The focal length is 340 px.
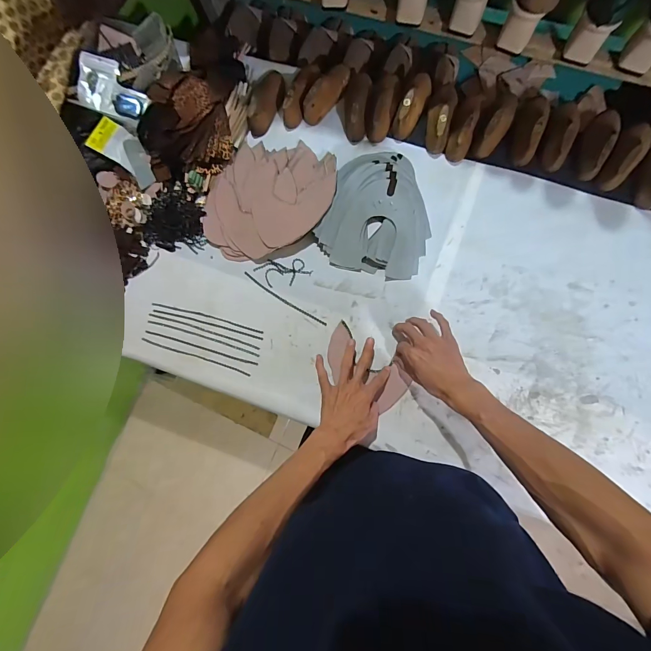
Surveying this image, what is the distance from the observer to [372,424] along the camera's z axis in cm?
57.4

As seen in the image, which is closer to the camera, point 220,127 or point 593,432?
point 593,432

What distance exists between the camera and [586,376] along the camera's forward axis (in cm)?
59.0

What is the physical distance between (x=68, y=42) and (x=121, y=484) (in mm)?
1524

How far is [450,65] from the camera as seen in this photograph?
0.753 meters

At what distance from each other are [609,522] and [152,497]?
1.664 m

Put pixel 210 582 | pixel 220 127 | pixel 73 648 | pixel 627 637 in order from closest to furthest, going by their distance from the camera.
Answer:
pixel 627 637, pixel 210 582, pixel 220 127, pixel 73 648

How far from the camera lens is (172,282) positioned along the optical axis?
0.700m

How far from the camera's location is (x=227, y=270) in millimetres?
687

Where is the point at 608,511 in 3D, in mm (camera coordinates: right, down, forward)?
(256, 168, 307)

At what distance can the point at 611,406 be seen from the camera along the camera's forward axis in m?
0.579

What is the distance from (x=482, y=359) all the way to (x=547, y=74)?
72.3 cm

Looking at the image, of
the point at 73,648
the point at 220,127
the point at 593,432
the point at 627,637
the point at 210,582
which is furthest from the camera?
the point at 73,648

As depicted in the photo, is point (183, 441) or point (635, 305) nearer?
point (635, 305)

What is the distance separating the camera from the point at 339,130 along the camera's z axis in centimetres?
69.9

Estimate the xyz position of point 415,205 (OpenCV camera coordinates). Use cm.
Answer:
(16.0, -21.2, 60.1)

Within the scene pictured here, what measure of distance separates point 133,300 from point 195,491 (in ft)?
3.791

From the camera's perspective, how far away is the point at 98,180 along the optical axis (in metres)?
0.700

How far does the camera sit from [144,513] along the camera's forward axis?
1.485m

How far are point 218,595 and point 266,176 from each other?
649 millimetres

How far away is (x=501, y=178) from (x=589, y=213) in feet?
0.541

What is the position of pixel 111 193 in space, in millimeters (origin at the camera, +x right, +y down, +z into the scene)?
(-451, -278, 714)
